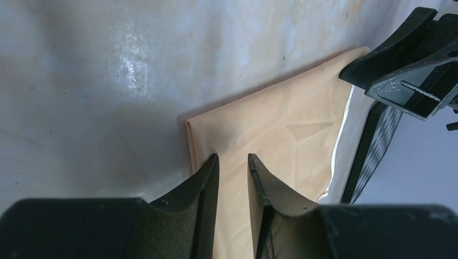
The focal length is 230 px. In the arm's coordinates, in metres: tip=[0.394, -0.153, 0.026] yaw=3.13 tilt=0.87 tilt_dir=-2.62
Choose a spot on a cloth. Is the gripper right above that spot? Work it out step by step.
Cloth: pixel (280, 124)
Where the gripper would land: (222, 153)
Gap right in the picture ≈ 0.068 m
Gap up in the picture ≈ -0.002 m
Picture right, in the arm's axes = (cos(yaw), sin(yaw)) = (cos(3.13), sin(3.13)) = (-1.000, 0.012)
Picture up, in the arm's axes = (-sin(yaw), cos(yaw)) = (-0.012, -1.000)
Move = gap right × picture right + gap up × picture up = 0.068 × (-1.000, 0.012) + (-0.002) × (-0.012, -1.000) = (-0.068, 0.003) m
Goal = tip + move = (0.394, -0.153) + (-0.068, 0.003) = (0.326, -0.150) m
Distance to move = √((-0.068)² + 0.003²) = 0.068 m
Lined up (within 0.02 m)? 0.068 ≥ 0.02, so no
